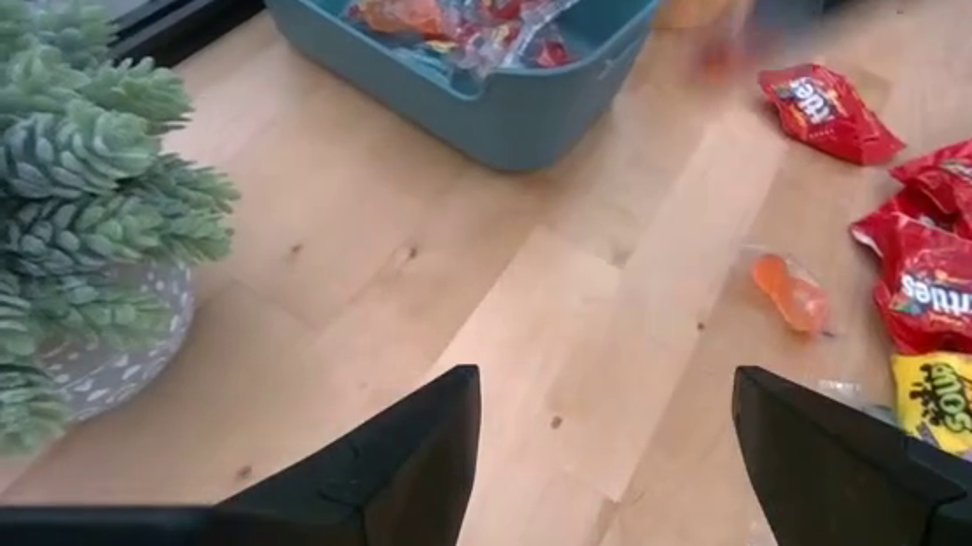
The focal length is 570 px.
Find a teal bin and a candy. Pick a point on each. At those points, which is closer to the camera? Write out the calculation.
Teal bin: pixel (512, 119), depth ≈ 24.7 cm
Candy: pixel (827, 118), depth ≈ 33.8 cm
Depths: 24.7 < 33.8
Answer: teal bin
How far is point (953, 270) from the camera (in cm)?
28.4
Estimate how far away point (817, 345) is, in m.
0.27
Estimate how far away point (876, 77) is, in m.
0.39
